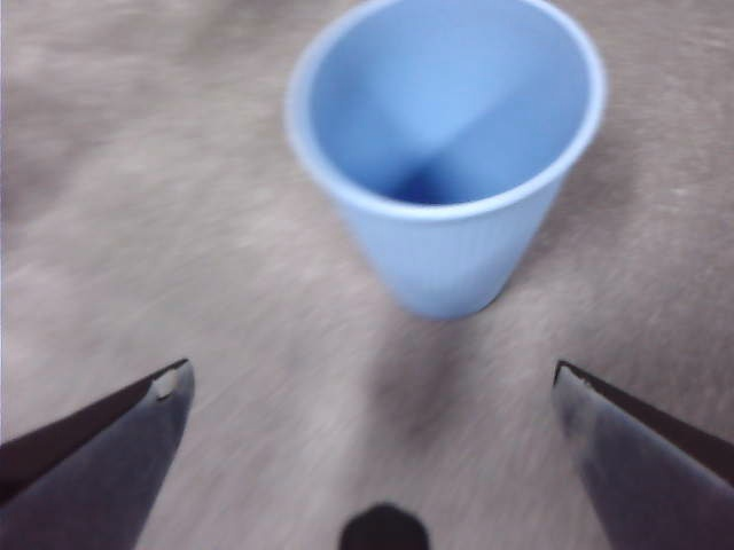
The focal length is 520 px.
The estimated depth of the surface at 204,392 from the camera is 22.2 cm.
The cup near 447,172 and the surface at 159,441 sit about 14.9 cm from each other.
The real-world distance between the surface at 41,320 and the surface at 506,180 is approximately 22.3 cm.
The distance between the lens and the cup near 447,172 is 21.4 cm.
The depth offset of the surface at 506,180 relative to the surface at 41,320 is -5.1 cm.
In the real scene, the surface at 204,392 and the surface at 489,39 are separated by 17.6 cm, point to point.
